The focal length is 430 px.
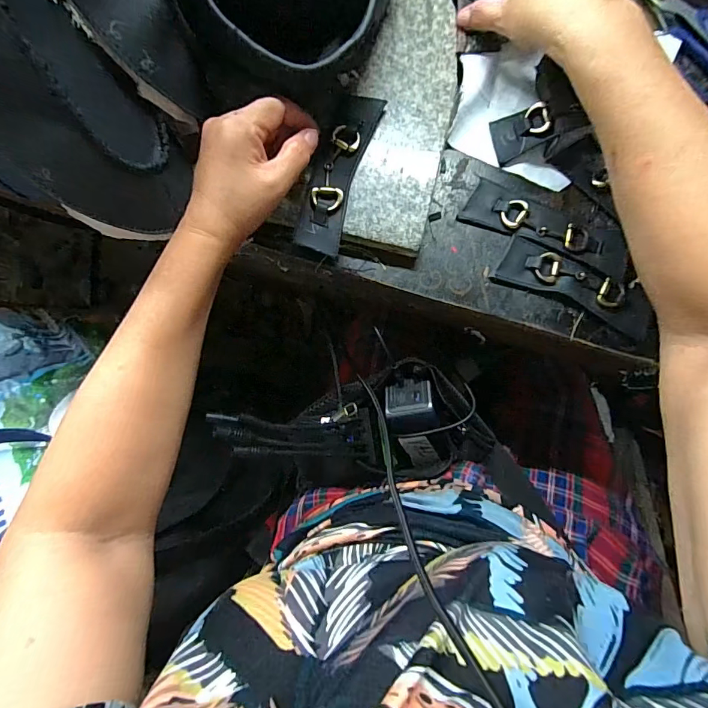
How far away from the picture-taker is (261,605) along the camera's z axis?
265 millimetres

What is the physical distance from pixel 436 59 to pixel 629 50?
0.508 feet

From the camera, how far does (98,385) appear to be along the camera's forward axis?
27.2 centimetres

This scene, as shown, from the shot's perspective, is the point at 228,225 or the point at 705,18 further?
the point at 705,18

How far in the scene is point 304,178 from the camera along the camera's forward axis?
1.147 ft

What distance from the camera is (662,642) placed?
7.91 inches

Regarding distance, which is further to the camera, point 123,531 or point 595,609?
point 123,531

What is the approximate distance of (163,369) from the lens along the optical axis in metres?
0.29

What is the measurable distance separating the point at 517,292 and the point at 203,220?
0.25m

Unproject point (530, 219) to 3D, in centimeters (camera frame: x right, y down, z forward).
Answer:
(14.8, -11.4, 36.2)

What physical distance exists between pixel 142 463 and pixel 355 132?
0.969 feet

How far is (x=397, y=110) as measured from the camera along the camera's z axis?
357mm

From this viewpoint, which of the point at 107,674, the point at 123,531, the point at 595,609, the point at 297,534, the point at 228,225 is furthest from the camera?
the point at 297,534

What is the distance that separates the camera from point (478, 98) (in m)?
0.37

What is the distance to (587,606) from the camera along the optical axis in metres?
0.25

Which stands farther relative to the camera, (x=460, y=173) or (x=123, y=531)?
(x=460, y=173)

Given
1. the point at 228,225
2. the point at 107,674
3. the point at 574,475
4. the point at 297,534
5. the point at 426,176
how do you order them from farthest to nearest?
the point at 574,475 > the point at 297,534 > the point at 426,176 > the point at 228,225 > the point at 107,674

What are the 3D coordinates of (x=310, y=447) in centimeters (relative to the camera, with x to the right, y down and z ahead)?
(-4.3, 9.1, 42.8)

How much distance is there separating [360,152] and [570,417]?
0.41 meters

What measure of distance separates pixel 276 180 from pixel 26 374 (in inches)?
16.26

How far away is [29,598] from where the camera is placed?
217 millimetres

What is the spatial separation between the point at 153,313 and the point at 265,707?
22.8 centimetres

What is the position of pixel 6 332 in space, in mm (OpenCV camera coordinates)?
(-408, -26, 499)
